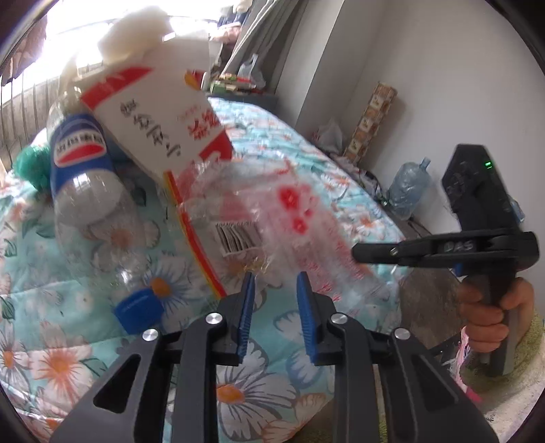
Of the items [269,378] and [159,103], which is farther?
[159,103]

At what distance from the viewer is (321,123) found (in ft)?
4.681

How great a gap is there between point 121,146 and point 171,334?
0.558 feet

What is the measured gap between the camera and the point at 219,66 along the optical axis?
1.134 m

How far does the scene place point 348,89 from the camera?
51.80 inches

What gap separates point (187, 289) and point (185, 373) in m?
0.101

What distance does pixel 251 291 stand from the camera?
0.333 feet

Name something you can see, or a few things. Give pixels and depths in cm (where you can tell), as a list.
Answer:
- blue-labelled bottle (81, 170)
- bed (341, 177): 35.8 cm
- white carton (153, 126): 16.4 cm
- clear plastic bag (272, 211)

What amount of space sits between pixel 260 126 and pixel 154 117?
0.292m

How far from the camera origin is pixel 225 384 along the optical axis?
101 millimetres

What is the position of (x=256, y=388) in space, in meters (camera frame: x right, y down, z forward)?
(-0.010, 0.100, 0.103)

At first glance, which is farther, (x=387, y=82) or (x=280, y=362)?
(x=387, y=82)

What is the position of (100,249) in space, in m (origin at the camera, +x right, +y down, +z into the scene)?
(-0.145, 0.017, 0.132)

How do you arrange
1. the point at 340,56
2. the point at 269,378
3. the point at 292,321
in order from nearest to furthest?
1. the point at 269,378
2. the point at 292,321
3. the point at 340,56

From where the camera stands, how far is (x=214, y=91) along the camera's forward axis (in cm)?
84.4

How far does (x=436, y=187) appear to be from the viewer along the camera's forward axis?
1.237m

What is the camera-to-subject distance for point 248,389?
102 millimetres

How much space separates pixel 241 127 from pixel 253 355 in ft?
1.229
